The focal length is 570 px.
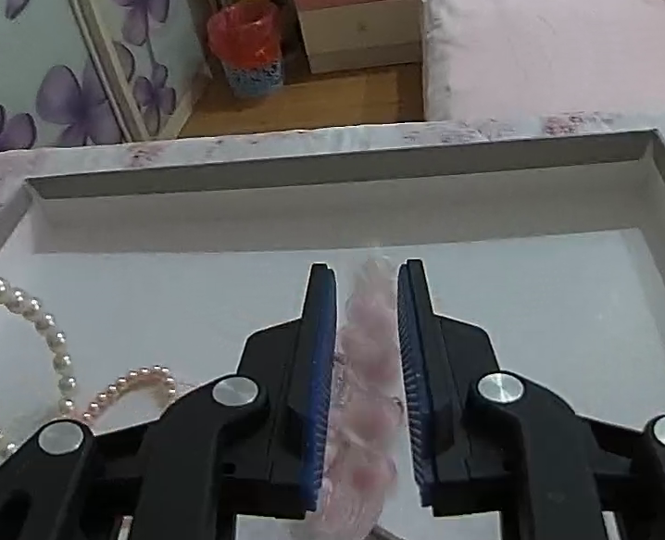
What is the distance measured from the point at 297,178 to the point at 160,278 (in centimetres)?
8.0

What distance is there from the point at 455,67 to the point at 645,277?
0.852 metres

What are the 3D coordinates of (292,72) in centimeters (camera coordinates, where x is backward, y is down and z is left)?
(-201.3, -72.0, 15.3)

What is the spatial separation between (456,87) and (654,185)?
2.500ft

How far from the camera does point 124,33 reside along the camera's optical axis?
5.027 feet

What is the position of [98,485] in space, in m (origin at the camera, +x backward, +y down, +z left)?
(-0.069, 0.031, 0.031)

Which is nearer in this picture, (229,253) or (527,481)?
(527,481)

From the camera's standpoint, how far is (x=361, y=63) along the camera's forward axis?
1889 mm

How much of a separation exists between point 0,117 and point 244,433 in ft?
4.320

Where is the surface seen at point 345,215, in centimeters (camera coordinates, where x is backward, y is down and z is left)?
(-25.8, -2.5, -0.6)

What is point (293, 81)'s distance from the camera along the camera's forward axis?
1.969m

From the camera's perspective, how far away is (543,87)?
34.14 inches

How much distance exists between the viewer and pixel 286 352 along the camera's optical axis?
0.093 metres

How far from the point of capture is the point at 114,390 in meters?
0.217

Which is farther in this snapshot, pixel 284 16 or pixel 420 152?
pixel 284 16

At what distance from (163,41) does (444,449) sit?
1.947 metres

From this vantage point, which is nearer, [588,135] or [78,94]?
[588,135]

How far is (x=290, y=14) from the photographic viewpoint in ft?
6.265

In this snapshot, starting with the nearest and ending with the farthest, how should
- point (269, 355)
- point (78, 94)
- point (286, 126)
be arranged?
1. point (269, 355)
2. point (78, 94)
3. point (286, 126)

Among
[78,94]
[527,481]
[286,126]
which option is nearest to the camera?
[527,481]

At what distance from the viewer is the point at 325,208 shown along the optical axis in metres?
0.259

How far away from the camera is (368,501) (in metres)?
0.132

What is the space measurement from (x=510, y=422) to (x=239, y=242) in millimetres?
209
